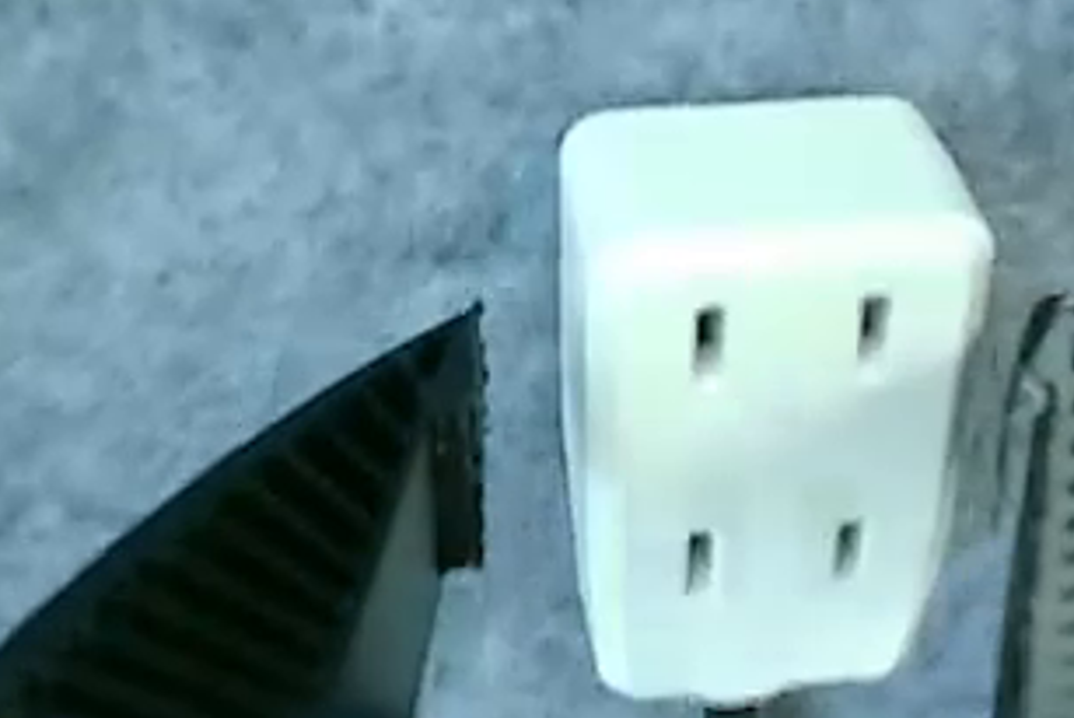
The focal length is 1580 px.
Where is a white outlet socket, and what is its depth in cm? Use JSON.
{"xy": [760, 446], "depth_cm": 11.8}
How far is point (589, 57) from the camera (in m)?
0.12
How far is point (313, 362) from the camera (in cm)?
13.1
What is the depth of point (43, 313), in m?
0.13
